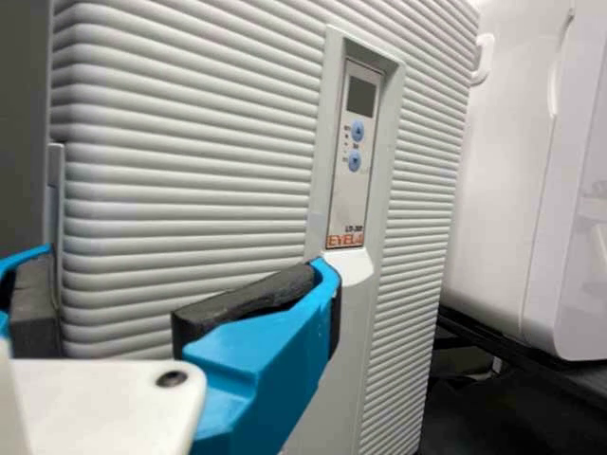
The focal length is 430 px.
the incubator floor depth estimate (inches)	Not found
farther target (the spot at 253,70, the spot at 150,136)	spot at 253,70
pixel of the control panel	355,151
